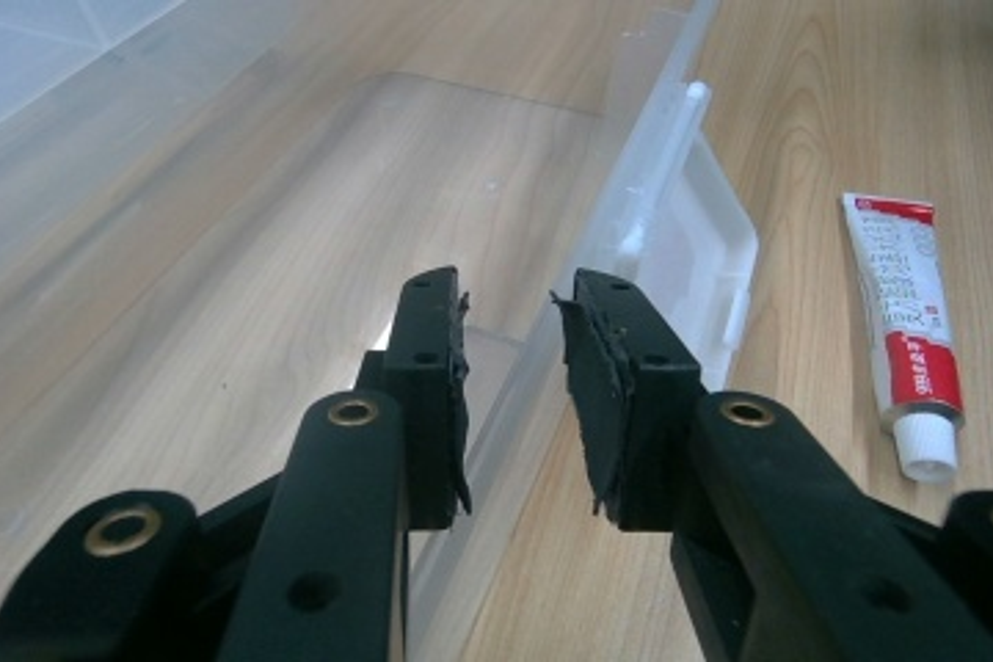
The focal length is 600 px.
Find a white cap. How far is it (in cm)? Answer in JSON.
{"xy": [922, 431], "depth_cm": 17.9}
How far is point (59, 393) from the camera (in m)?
0.218
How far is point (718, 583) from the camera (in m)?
0.072
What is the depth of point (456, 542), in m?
0.183
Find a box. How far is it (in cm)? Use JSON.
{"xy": [155, 252], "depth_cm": 25.9}
